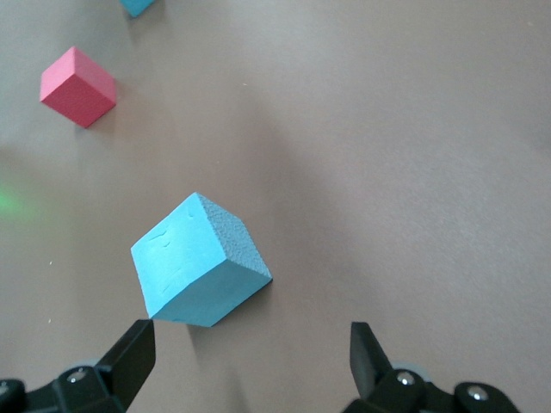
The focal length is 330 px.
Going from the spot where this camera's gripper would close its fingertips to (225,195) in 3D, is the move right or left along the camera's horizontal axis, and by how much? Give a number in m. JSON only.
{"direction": "left", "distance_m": 0.035}

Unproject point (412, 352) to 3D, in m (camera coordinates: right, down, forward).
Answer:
(0.076, 0.081, 0.185)

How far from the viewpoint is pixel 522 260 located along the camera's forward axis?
0.586ft

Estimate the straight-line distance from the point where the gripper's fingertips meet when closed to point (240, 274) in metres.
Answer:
0.054

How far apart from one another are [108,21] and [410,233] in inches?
23.10

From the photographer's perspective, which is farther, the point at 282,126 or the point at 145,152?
the point at 145,152

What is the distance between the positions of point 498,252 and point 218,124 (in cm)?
25.6

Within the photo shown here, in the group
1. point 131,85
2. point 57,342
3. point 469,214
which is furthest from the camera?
point 131,85

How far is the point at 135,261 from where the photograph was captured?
22.4 centimetres

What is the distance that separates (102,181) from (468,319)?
375 mm

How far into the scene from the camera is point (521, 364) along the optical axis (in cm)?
16.1

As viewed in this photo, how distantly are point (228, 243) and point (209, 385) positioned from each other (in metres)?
0.105

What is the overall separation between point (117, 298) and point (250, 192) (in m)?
0.158

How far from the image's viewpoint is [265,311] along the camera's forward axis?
23.4 centimetres

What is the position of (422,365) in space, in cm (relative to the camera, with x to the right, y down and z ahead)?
(7.9, 8.6, 18.0)

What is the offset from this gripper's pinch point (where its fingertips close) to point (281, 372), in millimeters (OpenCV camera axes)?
(14, 46, 48)

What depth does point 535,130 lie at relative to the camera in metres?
0.201

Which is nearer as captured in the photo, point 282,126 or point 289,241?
point 289,241

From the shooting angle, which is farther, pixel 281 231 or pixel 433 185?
pixel 281 231

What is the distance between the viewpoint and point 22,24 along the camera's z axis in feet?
2.411

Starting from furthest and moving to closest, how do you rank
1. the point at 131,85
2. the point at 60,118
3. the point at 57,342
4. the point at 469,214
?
the point at 60,118 > the point at 131,85 > the point at 57,342 > the point at 469,214

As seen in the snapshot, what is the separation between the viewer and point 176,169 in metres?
0.332

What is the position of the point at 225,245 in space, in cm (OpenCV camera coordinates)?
(-3.2, 2.3, 20.3)

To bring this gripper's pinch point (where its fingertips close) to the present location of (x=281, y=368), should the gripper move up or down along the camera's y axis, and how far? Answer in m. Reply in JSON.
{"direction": "down", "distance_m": 0.044}

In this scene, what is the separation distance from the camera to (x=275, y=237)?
253 millimetres

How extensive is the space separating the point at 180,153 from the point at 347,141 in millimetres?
173

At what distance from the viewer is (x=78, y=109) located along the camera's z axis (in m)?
0.417
